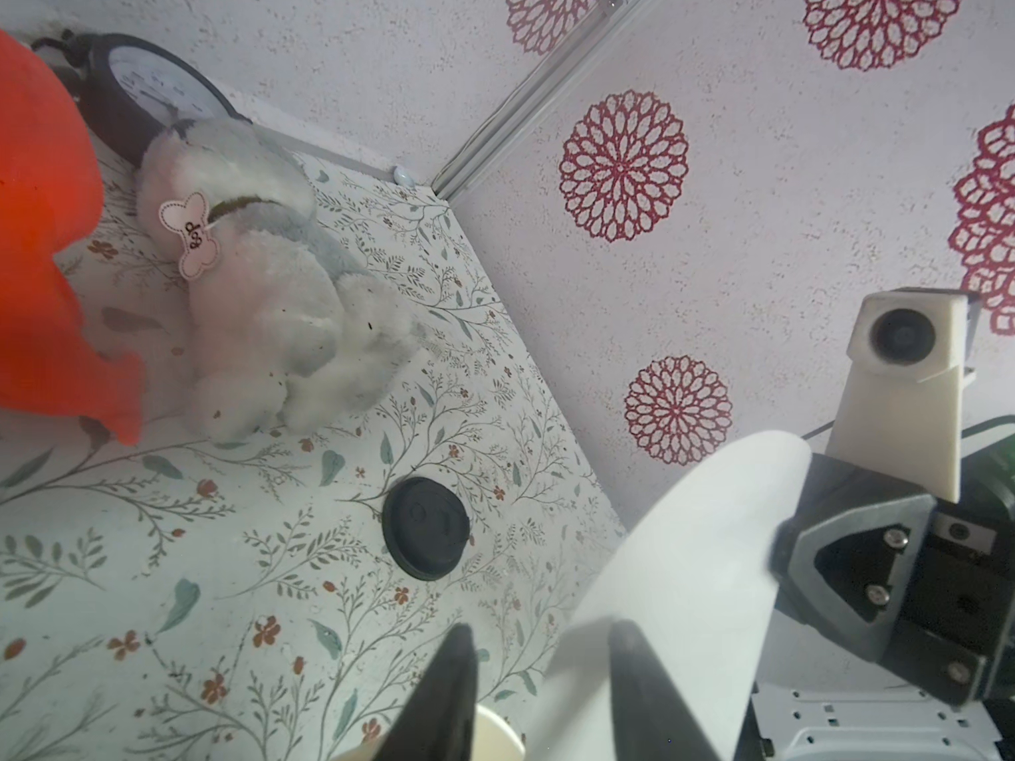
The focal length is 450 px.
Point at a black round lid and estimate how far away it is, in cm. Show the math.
Position in the image: (423, 515)
Opposite edges: (407, 572), (439, 484)
Span in the image = √((439 - 407)² + (572 - 484)²) = 94 px
Real span ≈ 8.2 cm
Distance from the camera = focal length · real span / span in the image = 450 · 8.2 / 94 = 39.3 cm
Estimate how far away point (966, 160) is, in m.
0.55
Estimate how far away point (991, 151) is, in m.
0.54
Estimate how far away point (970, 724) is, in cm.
38.6
